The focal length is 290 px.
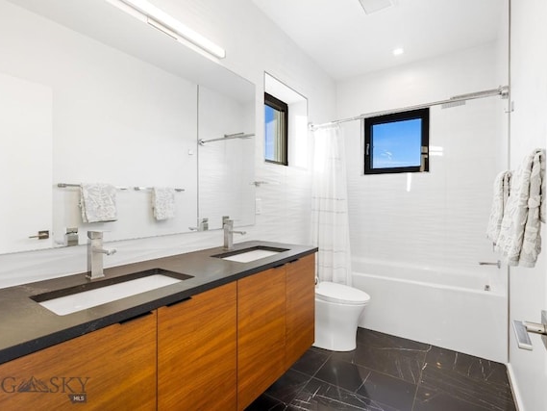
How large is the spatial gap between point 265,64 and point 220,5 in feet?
1.72

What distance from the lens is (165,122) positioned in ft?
5.28

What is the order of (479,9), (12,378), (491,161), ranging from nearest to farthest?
(12,378), (479,9), (491,161)

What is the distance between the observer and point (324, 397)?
1767 millimetres

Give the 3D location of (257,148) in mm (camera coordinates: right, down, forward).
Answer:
(-123, -432, 2211)

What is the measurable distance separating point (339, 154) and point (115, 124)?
199 cm

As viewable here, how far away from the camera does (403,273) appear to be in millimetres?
2841

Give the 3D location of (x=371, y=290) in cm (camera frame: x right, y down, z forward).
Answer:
(95, 82, 276)

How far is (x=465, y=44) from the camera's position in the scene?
256cm

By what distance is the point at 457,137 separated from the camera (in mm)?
2672

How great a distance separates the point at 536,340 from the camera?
4.25 feet

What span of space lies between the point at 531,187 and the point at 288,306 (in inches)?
49.1

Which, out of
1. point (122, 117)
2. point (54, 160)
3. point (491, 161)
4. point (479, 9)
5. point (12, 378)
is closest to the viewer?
point (12, 378)

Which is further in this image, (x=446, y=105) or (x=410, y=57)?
(x=410, y=57)

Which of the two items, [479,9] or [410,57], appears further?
[410,57]

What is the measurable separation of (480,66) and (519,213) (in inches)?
91.5

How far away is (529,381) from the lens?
4.74ft

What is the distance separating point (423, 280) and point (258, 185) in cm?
183

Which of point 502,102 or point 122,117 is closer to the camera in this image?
point 122,117

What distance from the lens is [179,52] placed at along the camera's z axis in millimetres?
1620

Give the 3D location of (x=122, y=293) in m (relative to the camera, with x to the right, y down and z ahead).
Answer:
(-0.62, 0.36, 1.21)

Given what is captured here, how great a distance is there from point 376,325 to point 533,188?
7.01 ft

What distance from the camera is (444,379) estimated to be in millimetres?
1935
